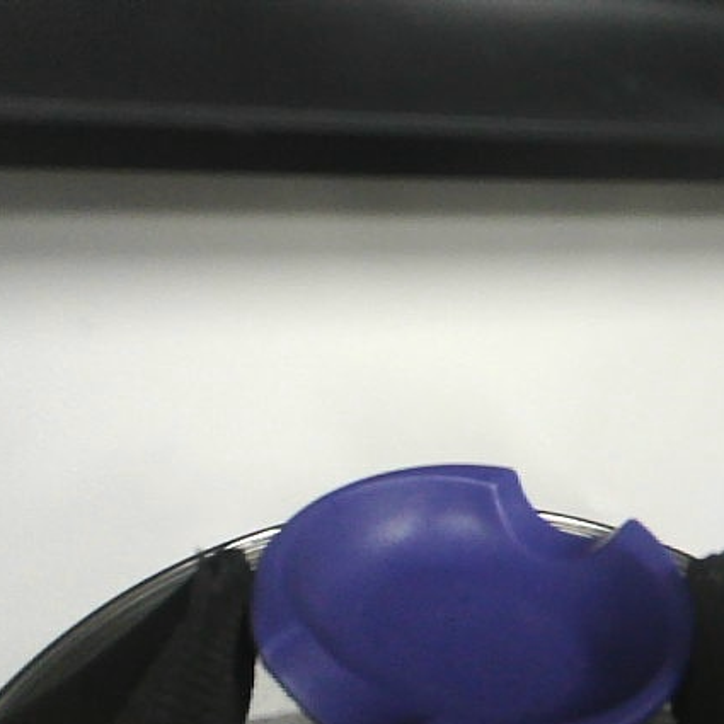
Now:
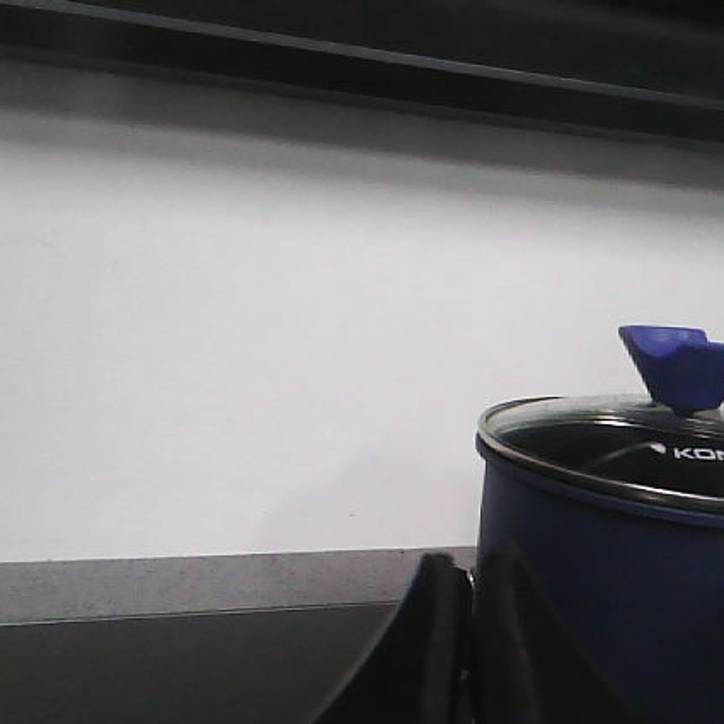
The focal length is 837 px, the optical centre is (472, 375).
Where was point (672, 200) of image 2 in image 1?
[677, 234]
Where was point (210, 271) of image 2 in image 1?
[9, 411]
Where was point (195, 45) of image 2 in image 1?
out of view
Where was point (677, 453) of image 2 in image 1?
out of view
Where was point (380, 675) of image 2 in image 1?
on the gripper
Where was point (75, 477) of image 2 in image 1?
out of view
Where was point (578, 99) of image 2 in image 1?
[542, 143]
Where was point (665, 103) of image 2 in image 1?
[674, 134]
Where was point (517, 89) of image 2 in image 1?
[446, 139]
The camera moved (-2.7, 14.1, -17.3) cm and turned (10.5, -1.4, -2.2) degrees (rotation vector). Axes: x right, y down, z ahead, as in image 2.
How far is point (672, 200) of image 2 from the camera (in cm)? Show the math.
Match in image 1: (677, 234)
Lens distortion: small
With the camera's turn undone = (677, 234) rotated by (-10.5, 1.4, 2.2) degrees = (698, 397)
Parallax in y = 397 - 200 = 197 px
Pixels from centre = 397 - 375 = 22 px
Depth = (focal length * move down - pixels from centre * move ahead) / parallax = (837 * 14.1 - 22 * (-17.3)) / 197 = (11801.7 - (-380.6)) / 197 = 12182.3 / 197 = 61.8 cm
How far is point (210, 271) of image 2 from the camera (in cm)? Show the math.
Match in image 1: (9, 411)
Lens distortion: small
With the camera's turn undone = (9, 411) rotated by (-10.5, 1.4, 2.2) degrees = (21, 548)
Parallax in y = 548 - 271 = 277 px
Pixels from centre = 548 - 375 = 173 px
Depth = (focal length * move down - pixels from centre * move ahead) / parallax = (837 * 14.1 - 173 * (-17.3)) / 277 = (11801.7 - (-2992.9)) / 277 = 14794.6 / 277 = 53.4 cm
